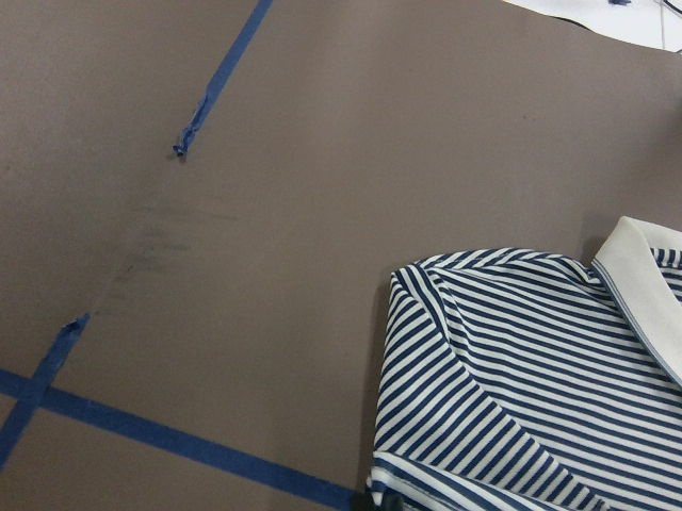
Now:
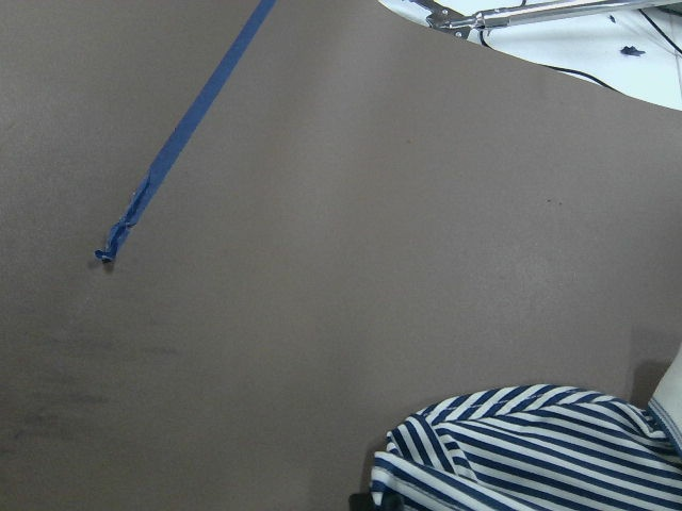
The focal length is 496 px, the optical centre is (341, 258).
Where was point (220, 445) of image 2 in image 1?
[271, 279]
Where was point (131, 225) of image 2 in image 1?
[196, 129]
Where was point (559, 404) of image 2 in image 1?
[521, 259]
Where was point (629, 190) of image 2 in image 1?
[592, 110]
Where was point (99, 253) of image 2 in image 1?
[176, 148]
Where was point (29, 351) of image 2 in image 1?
[130, 215]
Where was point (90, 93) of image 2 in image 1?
[154, 30]
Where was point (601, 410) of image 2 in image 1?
[552, 263]
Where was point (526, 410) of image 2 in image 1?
[496, 264]
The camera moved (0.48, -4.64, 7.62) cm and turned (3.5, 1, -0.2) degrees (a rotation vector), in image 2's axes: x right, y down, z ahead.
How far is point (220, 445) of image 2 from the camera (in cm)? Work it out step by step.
In image 1: (271, 279)
Lens distortion: small
With the camera's turn undone = (271, 279) rotated by (-3.5, -1, 0.2) degrees = (262, 309)
Shift in y = 309 − 445 = -136 px
Pixels from centre = 309 − 258 = 51 px
Depth = (focal length × move down − pixels from centre × move ahead) / shift = (496 × (-4.64) − 51 × 7.62) / (-136) = (-2301.44 − 388.62) / (-136) = -2690.06 / (-136) = 19.8 cm
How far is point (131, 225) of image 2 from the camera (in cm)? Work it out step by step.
In image 1: (196, 129)
Lens distortion: small
With the camera's turn undone = (196, 129) rotated by (-3.5, -1, 0.2) degrees = (189, 160)
Shift in y = 160 − 225 = -65 px
Pixels from centre = 160 − 258 = -98 px
Depth = (focal length × move down − pixels from centre × move ahead) / shift = (496 × (-4.64) − (-98) × 7.62) / (-65) = (-2301.44 − (-746.76)) / (-65) = -1554.68 / (-65) = 23.9 cm
